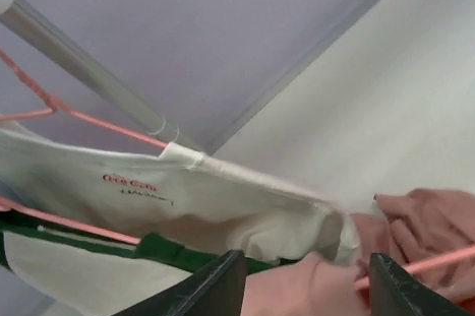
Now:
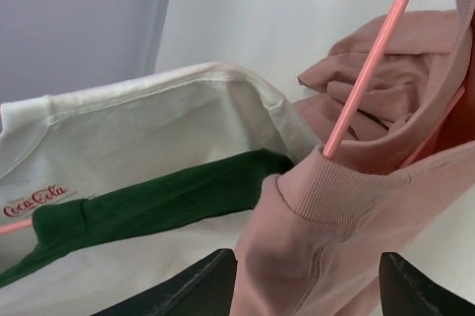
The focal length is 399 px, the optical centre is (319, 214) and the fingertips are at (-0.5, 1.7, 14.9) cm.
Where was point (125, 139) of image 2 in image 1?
[226, 195]
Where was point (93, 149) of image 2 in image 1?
[198, 187]
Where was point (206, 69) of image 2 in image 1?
[319, 200]
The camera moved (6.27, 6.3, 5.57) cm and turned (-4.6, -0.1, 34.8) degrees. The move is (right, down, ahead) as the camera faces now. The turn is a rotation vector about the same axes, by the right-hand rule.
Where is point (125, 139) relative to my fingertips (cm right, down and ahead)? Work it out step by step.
In image 1: (226, 195)
Lens distortion: small
Without the rotation = (226, 195) rotated by (4.6, 0.1, -34.8) degrees = (223, 221)
Parallax in x = 223 - 125 = 98 px
Pixels from centre = 223 - 319 = -96 px
Depth = (focal length · move right - pixels from centre · move ahead) / parallax = (399 · 6.27 - (-96) · 5.57) / 98 = (2501.73 - (-534.72)) / 98 = 3036.45 / 98 = 31.0 cm
Right of the camera = (x - centre x) · depth / focal length = (125 - 319) · 31.0 / 399 = -15.1 cm
Down from the camera = (y - centre y) · depth / focal length = (139 - 214) · 31.0 / 399 = -5.8 cm
Offset = (right, down, depth) - fingertips = (-15.1, -5.8, 31.0) - (-0.5, 1.7, 14.9) = (-14.6, -7.5, 16.1) cm
Would closing now pinch that exact spot? no
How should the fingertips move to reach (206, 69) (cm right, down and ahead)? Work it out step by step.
In image 1: (319, 200)
Lens distortion: small
Without the rotation = (319, 200) rotated by (4.6, 0.1, -34.8) degrees = (302, 172)
Parallax in y = 172 - 69 = 103 px
Pixels from centre = 172 - 214 = -42 px
Depth = (focal length · move down - pixels from centre · move ahead) / parallax = (399 · 6.3 - (-42) · 5.57) / 103 = (2513.7 - (-233.94)) / 103 = 2747.64 / 103 = 26.7 cm
Right of the camera = (x - centre x) · depth / focal length = (206 - 319) · 26.7 / 399 = -7.6 cm
Down from the camera = (y - centre y) · depth / focal length = (69 - 214) · 26.7 / 399 = -9.7 cm
Offset = (right, down, depth) - fingertips = (-7.6, -9.7, 26.7) - (-0.5, 1.7, 14.9) = (-7.1, -11.4, 11.8) cm
Would closing now pinch that exact spot? no
